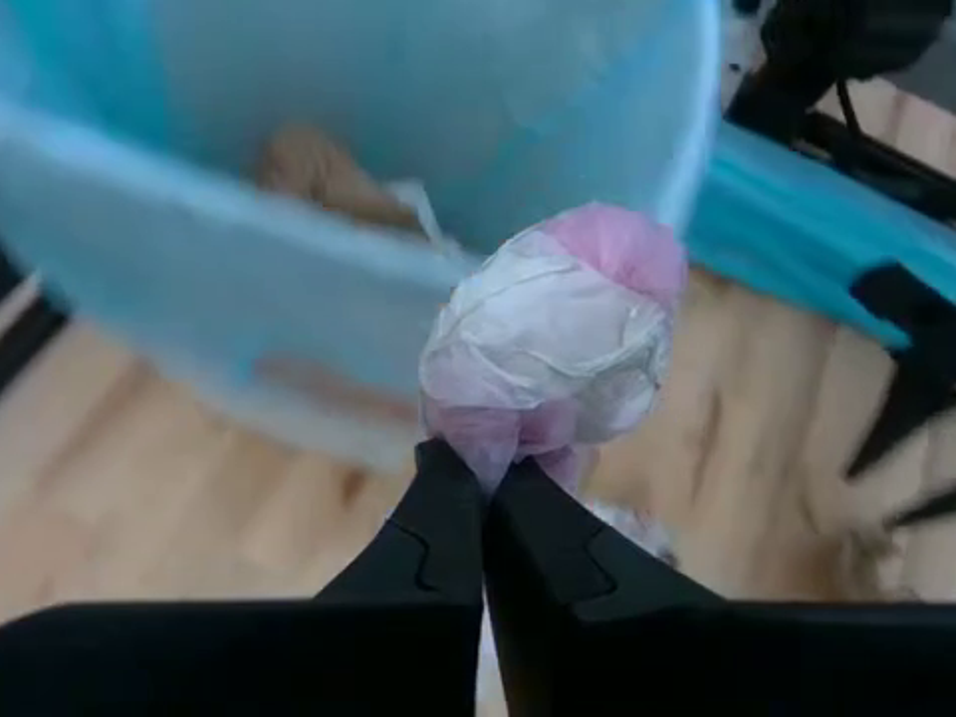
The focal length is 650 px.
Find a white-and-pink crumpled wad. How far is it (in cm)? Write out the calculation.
Position in the image: (548, 341)
Opposite edges: (480, 268), (640, 418)
Apparent size = sqrt((640 - 480)^2 + (418 - 268)^2) = 219 px
Real size ≈ 3.5 cm
Depth = focal length * real size / apparent size = 650 * 3.5 / 219 = 10.4 cm
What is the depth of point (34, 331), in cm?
41.9
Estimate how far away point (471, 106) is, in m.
0.296
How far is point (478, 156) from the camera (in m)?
0.316
